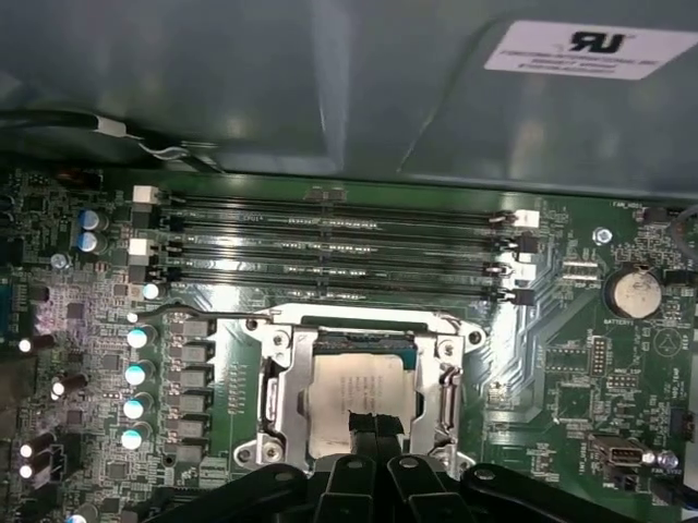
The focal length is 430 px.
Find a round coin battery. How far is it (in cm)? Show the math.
Position in the image: (634, 292)
Edge pixels: (604, 294), (661, 294)
Size in the image = 661 - 604 = 57 px
Physical size ≈ 2.3 cm
Distance from the camera = focal length × physical size / size in the image = 430 × 2.3 / 57 = 17.4 cm
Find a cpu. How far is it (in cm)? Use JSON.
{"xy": [356, 399], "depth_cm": 17.5}
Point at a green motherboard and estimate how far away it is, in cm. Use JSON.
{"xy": [544, 360], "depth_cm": 18.5}
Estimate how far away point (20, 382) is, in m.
0.174
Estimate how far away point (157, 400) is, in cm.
18.3
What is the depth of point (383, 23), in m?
0.069
